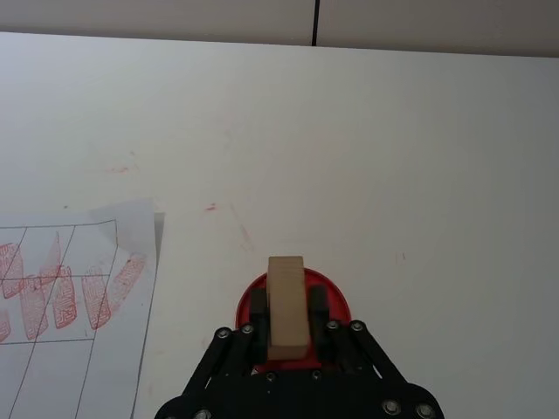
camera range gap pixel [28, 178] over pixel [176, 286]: 38 millimetres
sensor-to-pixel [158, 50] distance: 350 millimetres
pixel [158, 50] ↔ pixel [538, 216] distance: 374 millimetres
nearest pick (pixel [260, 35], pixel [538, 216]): Pixel [538, 216]
